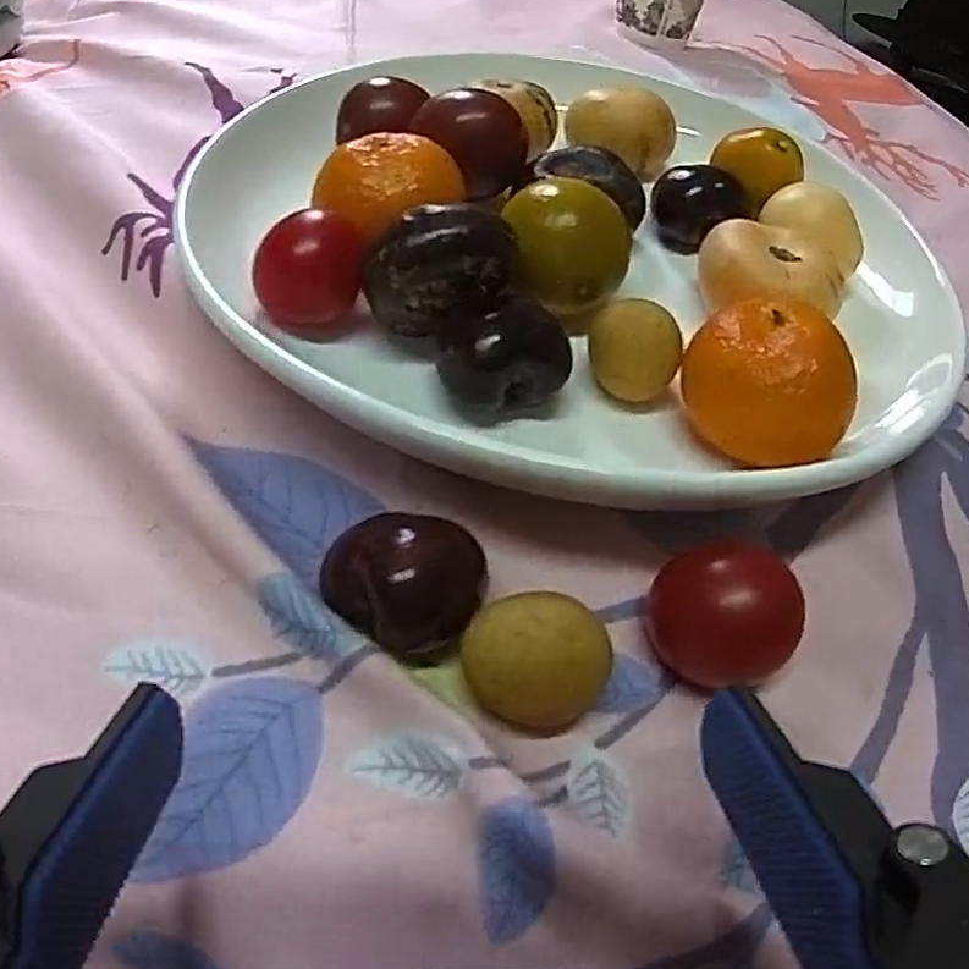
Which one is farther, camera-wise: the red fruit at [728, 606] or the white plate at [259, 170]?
The white plate.

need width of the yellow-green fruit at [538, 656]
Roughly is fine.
Approximately 1 inch.

